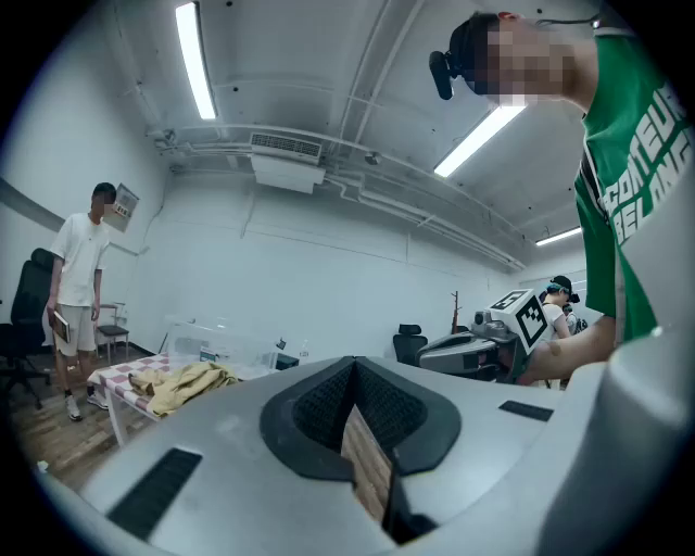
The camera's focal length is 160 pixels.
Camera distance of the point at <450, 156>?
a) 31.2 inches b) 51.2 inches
b
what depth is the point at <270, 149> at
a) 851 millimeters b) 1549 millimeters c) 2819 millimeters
b
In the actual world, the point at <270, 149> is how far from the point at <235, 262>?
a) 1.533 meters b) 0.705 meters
a
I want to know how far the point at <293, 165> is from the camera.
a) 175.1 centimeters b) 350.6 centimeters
a
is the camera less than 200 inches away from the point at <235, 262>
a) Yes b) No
a
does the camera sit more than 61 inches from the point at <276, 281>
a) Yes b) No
a
